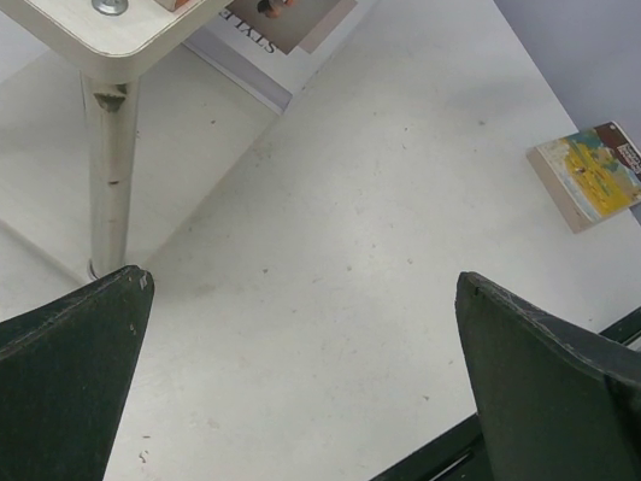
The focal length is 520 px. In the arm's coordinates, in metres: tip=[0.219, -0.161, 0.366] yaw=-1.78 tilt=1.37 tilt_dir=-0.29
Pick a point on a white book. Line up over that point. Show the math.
White book: at (270, 40)
Spot straight below the gripper: (163, 415)
Error right in the image: about 0.044 m
Error up in the image: about 0.344 m
Image right, in the arm's axes = (cos(yaw), sin(yaw)) = (cos(-1.78), sin(-1.78)) = (-0.208, -0.978)
Image up, in the arm's axes = (-sin(yaw), cos(yaw)) = (0.978, -0.208)
Move = error right * image right + error up * image up = 0.044 * (-0.208, -0.978) + 0.344 * (0.978, -0.208) = (0.327, -0.115) m
Target = tip + move = (0.219, -0.161) + (0.327, -0.115) = (0.546, -0.276) m
Length of the move = sqrt(0.327^2 + (-0.115)^2) = 0.347 m
Lined up already (within 0.02 m)? 0.347 >= 0.02, so no
